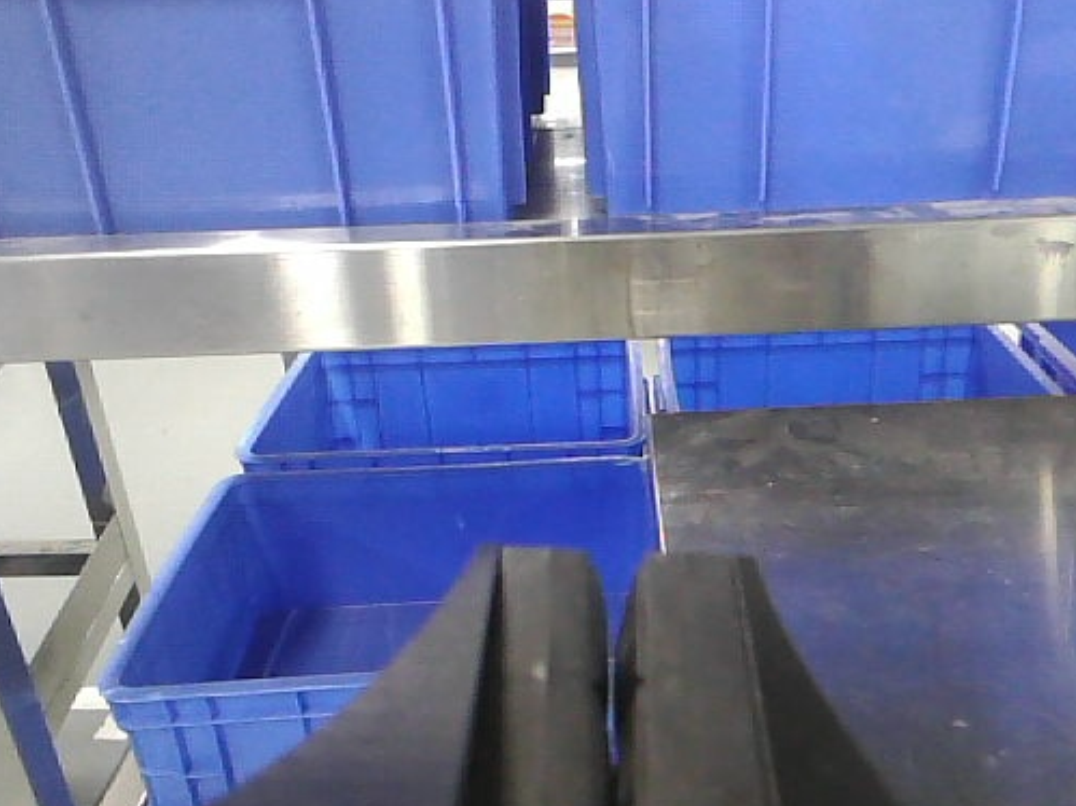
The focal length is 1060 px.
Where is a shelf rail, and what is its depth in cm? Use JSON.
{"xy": [566, 289], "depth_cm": 57.4}
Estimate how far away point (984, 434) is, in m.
0.563
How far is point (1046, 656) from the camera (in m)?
0.402
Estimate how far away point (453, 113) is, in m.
0.582
